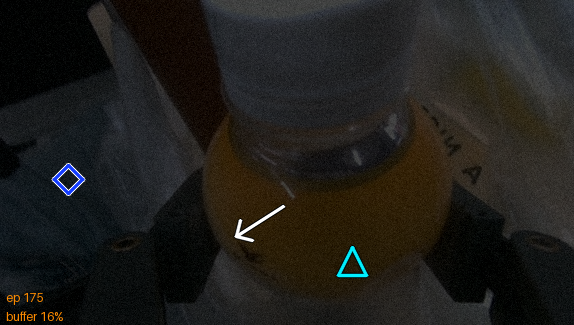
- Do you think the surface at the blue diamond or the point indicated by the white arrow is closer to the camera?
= point indicated by the white arrow
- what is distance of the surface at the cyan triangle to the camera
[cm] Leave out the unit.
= 6.1
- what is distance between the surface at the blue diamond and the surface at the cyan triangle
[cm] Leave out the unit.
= 32.7
